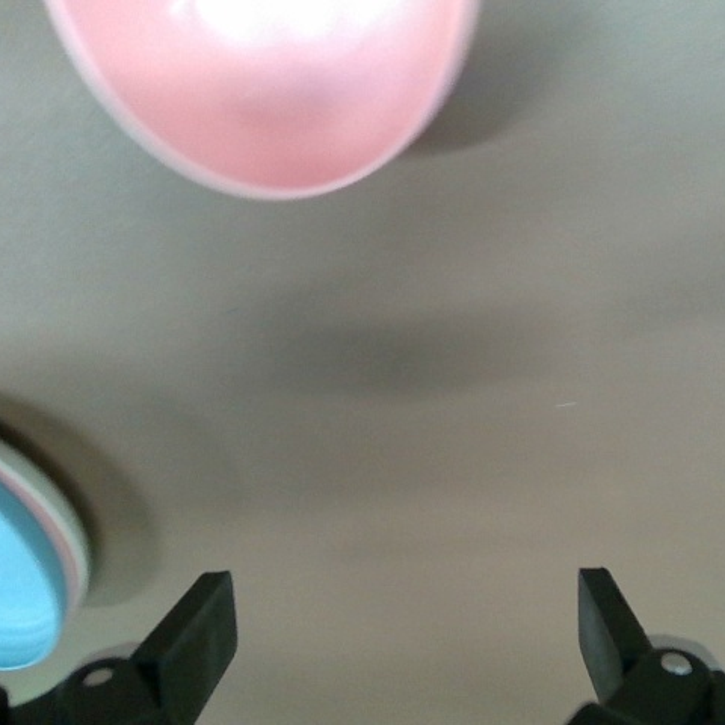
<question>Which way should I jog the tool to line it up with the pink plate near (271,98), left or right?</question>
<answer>Relative to the end effector, the pink plate falls on the left.</answer>
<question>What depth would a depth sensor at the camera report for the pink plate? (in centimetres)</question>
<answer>The camera's distance to the pink plate comes out to 23.3 centimetres.</answer>
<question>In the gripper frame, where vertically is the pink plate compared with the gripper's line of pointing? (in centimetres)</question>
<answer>In the tool frame, the up-or-down offset from the tool line to the pink plate is 15.8 centimetres up.</answer>
